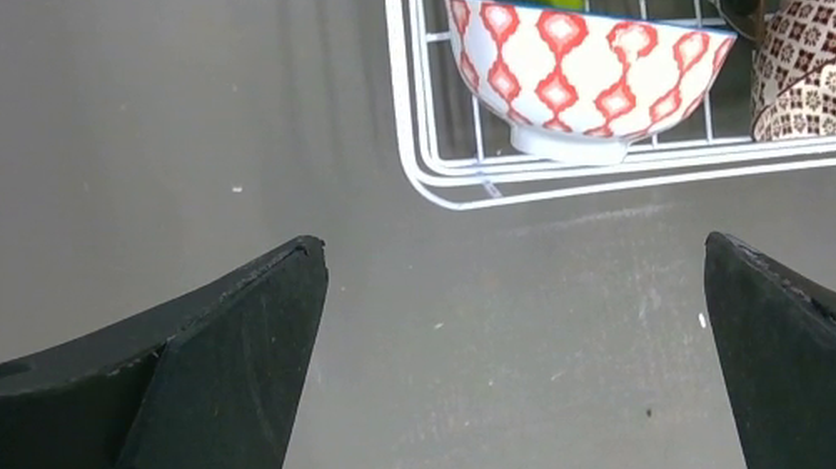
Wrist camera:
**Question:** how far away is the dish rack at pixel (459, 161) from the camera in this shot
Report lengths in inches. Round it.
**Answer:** 13 inches.

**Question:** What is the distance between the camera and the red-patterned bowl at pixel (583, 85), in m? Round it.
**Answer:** 0.23 meters.

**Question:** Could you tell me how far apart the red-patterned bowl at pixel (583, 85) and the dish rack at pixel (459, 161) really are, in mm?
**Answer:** 121 millimeters.

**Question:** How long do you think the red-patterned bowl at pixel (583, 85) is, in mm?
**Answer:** 92 millimeters.

